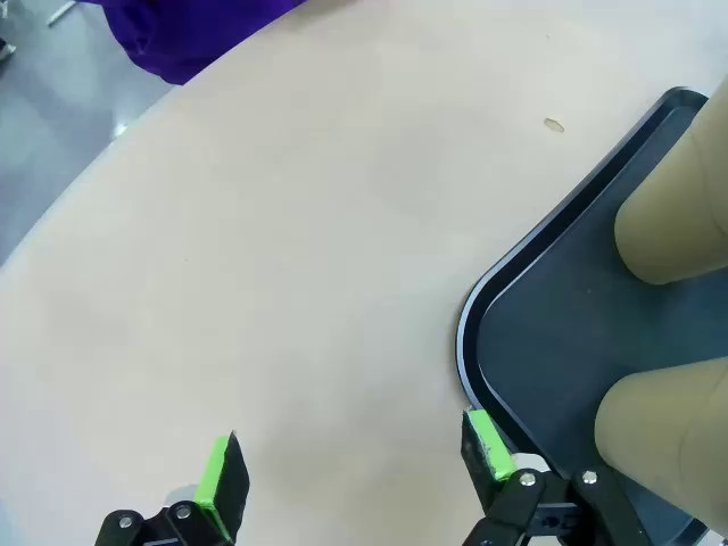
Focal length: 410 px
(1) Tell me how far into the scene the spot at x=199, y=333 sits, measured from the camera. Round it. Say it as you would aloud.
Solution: Twenty-six centimetres
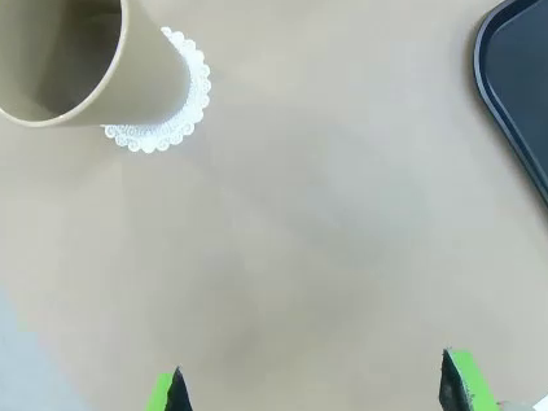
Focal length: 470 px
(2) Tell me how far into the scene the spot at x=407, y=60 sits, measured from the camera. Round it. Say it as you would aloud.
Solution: Thirty-three centimetres
